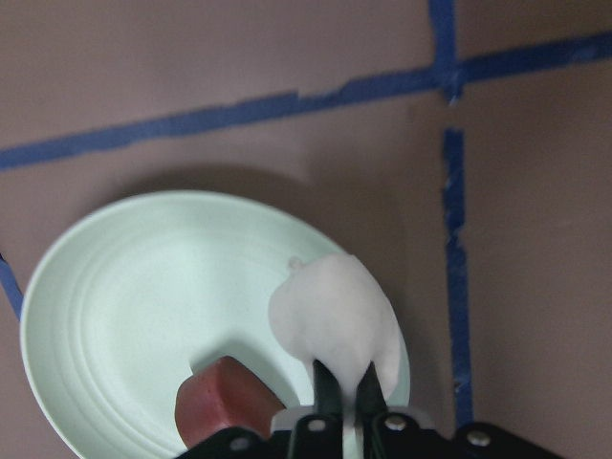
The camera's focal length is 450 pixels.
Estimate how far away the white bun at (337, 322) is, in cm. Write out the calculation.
True span ≈ 5.8 cm
Edge pixels: (291, 273), (397, 384)
Span in the image = √((397 - 291)² + (384 - 273)²) = 153 px
Distance = focal length · true span / span in the image = 450 · 5.8 / 153 = 17.1 cm
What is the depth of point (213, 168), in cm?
20.9
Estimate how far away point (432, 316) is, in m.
0.231
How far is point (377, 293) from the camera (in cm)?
17.1
